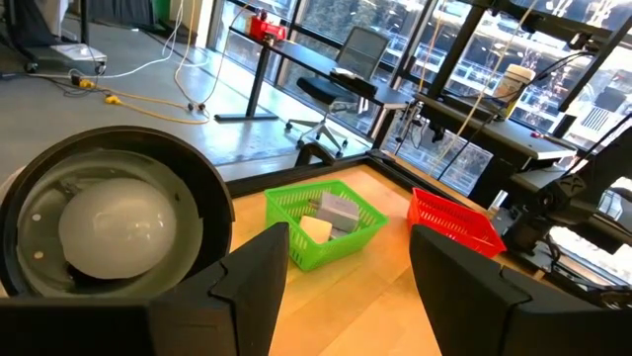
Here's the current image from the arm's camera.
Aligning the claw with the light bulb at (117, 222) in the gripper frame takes 11.8 cm to the left and 2.3 cm down.
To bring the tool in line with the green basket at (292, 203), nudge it left.
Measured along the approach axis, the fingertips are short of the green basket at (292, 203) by 31.9 cm.
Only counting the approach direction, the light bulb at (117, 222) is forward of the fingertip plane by 5.5 cm.
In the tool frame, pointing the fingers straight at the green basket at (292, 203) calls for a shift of 4.8 cm to the left and 12.8 cm down.
